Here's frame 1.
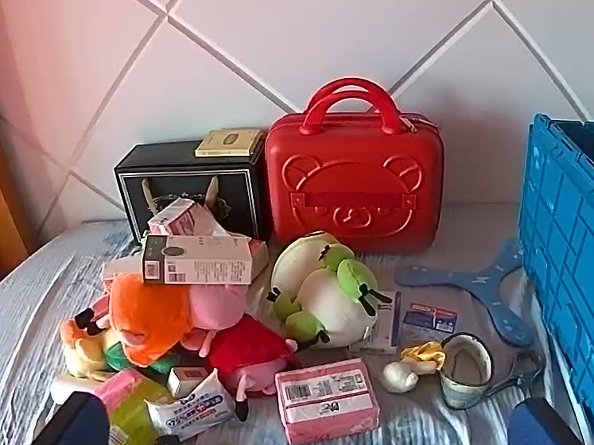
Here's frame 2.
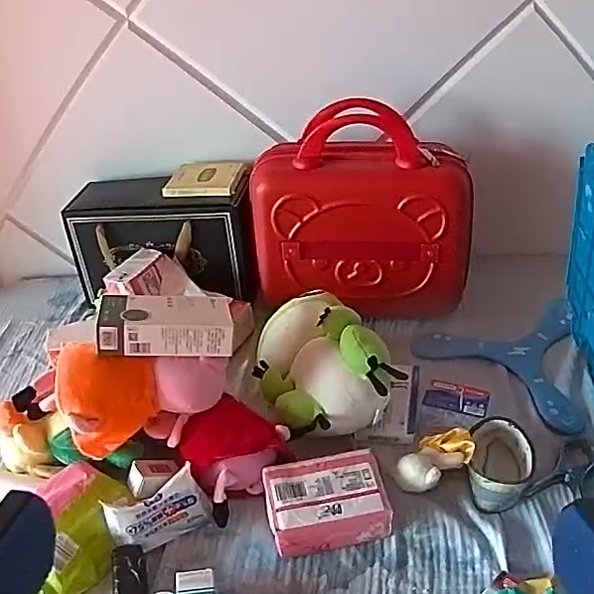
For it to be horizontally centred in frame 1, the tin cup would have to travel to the left.
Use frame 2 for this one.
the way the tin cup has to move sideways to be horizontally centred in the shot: left.
